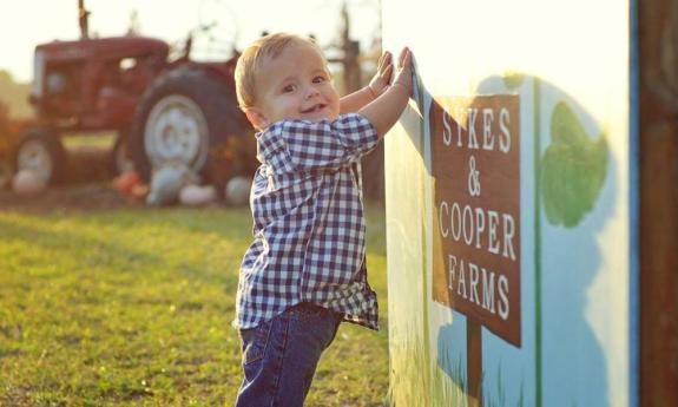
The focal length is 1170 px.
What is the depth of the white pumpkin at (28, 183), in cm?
1046.9
